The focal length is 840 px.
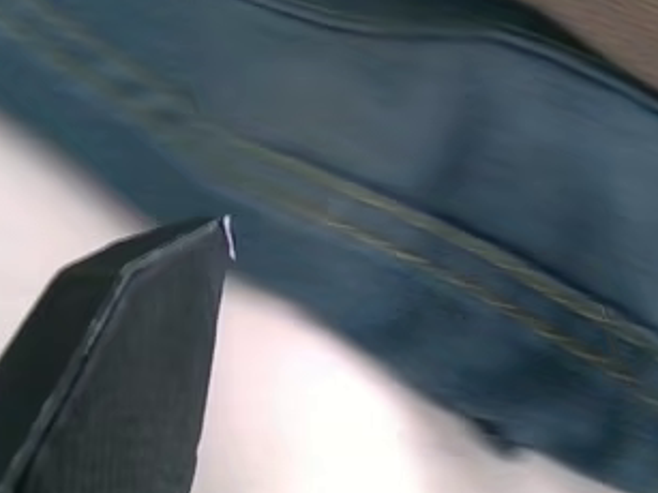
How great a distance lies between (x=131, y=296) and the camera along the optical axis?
0.253 ft

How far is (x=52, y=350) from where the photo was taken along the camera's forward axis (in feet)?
0.232

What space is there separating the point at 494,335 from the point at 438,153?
3.3 centimetres

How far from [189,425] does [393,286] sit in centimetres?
5.8

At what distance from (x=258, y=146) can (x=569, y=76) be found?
57 millimetres

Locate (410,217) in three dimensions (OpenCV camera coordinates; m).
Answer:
(0.014, -0.005, 0.145)

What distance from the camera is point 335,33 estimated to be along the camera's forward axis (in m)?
0.155

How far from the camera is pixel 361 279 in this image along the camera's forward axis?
0.145 m

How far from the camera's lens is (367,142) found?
14.8cm

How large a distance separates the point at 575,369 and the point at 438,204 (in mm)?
37

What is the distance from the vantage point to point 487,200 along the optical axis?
0.142 m

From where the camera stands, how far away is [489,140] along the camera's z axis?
0.469 ft

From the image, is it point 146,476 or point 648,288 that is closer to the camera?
point 146,476

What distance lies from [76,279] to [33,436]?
0.062ft

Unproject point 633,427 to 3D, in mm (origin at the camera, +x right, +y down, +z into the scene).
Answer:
(52, 31, 138)

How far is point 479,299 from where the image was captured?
0.142 meters

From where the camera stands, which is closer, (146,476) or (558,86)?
(146,476)

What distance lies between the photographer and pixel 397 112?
0.148 metres

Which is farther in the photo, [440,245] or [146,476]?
[440,245]

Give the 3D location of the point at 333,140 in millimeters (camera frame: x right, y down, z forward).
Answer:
(1, -19, 149)

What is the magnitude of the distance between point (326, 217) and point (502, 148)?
32 mm
